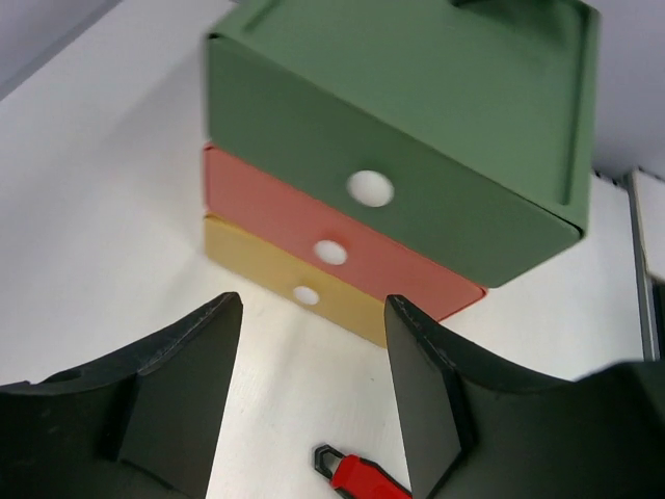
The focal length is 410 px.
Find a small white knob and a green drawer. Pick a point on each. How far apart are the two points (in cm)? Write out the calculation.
Small white knob: at (370, 187), depth: about 20.0 cm
Green drawer: at (464, 103), depth: about 19.3 cm
Gap across the image: about 6.0 cm
Depth gap = 20.0 - 19.3 = 0.7 cm
Straight-line distance = sqrt(gap across the image^2 + depth gap^2) = sqrt(6.0^2 + 0.7^2) = 6.0 cm
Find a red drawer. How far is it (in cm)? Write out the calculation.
Location: (250, 198)
Edges: (205, 175), (460, 309)
Span in pixels = sqrt((460 - 205)^2 + (309 - 175)^2) = 288 px
True span: about 18.1 cm
Depth = focal length * true span / span in pixels = 410 * 18.1 / 288 = 25.8 cm
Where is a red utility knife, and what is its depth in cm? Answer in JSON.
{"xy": [354, 477], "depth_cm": 29.1}
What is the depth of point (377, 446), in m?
0.320
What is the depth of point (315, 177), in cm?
21.1
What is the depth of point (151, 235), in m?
0.346
